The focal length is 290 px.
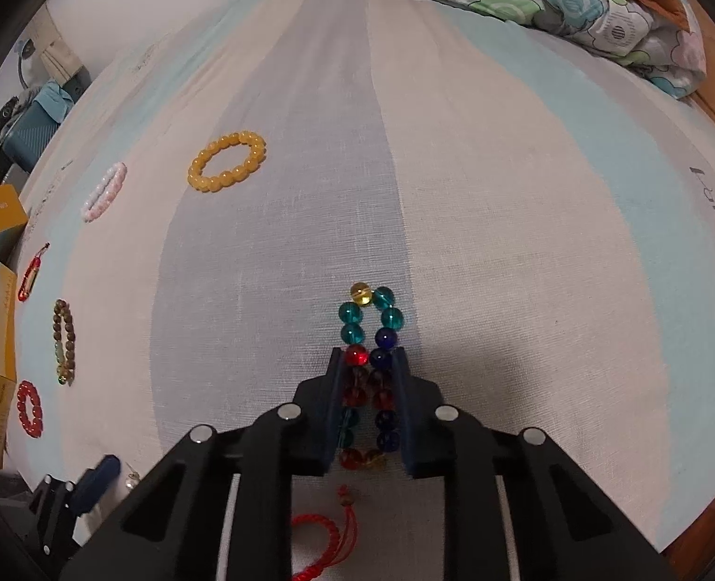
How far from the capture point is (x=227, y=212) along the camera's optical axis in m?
0.162

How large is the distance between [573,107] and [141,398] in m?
0.406

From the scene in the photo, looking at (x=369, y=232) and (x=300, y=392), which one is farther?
(x=369, y=232)

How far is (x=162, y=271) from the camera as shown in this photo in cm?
15.4

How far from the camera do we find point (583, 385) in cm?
10.0

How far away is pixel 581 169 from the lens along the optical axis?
0.472ft

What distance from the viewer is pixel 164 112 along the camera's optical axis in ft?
0.878

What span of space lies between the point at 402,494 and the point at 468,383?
56mm

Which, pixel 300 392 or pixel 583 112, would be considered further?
pixel 583 112

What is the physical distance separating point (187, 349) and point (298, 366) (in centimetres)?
6.5

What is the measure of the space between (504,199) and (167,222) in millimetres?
219

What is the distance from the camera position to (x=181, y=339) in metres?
0.135

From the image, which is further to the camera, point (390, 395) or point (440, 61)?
point (440, 61)

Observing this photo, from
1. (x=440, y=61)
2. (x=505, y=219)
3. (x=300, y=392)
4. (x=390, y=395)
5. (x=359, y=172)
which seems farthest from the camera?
(x=440, y=61)

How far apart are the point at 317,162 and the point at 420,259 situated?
0.303 ft

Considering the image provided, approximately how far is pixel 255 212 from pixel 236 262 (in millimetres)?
33

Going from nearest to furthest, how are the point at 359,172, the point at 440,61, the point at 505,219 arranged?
the point at 505,219, the point at 359,172, the point at 440,61

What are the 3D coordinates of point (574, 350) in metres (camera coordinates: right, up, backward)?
(0.102, -0.029, -0.107)

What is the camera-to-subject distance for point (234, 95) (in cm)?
23.7

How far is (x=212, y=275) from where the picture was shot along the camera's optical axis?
146 millimetres

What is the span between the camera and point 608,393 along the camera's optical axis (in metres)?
0.095

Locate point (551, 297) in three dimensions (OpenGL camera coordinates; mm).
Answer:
(94, -4, -118)

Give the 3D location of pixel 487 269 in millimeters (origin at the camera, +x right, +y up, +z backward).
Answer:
(62, 10, -128)
